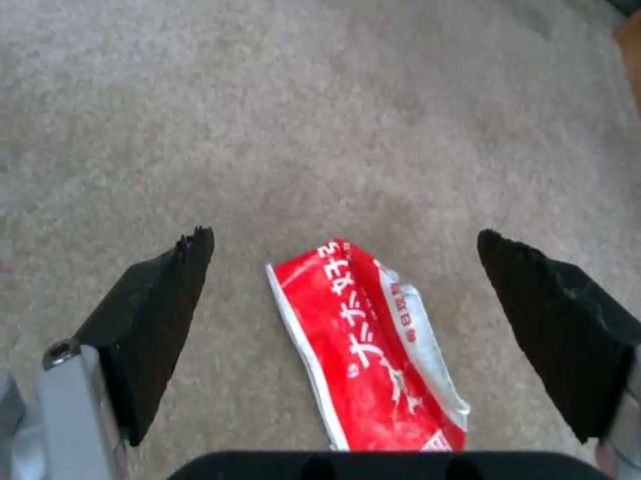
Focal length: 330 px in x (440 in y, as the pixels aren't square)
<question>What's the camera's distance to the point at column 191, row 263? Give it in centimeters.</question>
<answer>10.6 cm</answer>
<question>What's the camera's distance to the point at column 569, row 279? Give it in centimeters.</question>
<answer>8.8 cm</answer>
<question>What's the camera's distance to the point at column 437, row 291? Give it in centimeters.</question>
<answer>30.2 cm</answer>
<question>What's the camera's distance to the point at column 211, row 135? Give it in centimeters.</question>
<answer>26.4 cm</answer>
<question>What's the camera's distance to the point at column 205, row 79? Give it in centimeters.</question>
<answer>27.6 cm</answer>
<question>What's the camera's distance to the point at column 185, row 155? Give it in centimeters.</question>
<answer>25.1 cm</answer>
